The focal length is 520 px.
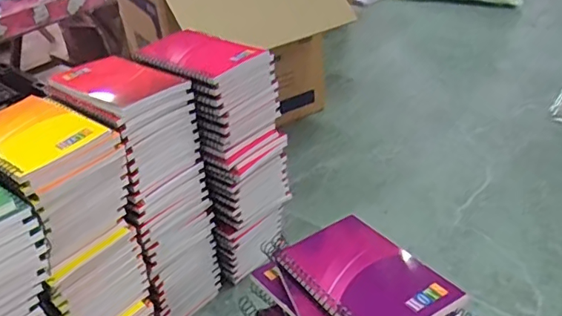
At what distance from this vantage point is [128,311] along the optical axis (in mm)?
517

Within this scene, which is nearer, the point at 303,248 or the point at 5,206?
the point at 5,206

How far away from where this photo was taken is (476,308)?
58.7 centimetres

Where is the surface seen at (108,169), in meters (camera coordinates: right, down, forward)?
(-0.149, 0.010, 0.445)

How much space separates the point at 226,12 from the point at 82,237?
66.3 cm

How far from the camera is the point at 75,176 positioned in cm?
42.0

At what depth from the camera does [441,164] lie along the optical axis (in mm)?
794

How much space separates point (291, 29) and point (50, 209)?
2.085 ft

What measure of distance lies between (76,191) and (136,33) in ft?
2.04

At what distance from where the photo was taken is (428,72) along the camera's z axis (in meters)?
1.22

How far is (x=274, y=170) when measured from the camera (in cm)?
61.8

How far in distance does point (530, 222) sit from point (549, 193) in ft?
0.26

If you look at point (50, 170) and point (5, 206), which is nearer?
point (5, 206)

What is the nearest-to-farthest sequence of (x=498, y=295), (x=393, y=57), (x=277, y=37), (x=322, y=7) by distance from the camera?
(x=498, y=295) → (x=322, y=7) → (x=277, y=37) → (x=393, y=57)

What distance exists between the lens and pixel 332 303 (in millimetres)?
365

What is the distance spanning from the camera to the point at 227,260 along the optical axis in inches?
24.76

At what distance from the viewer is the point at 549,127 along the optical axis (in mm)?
893

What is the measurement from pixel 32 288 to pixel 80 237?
0.06 meters

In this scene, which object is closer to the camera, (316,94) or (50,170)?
(50,170)

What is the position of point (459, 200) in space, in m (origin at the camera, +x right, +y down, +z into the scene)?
(0.254, 0.061, 0.735)

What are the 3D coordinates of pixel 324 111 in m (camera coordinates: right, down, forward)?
(0.084, -0.089, 0.997)

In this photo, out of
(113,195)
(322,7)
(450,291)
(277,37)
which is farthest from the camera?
(277,37)

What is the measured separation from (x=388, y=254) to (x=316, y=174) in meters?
0.43
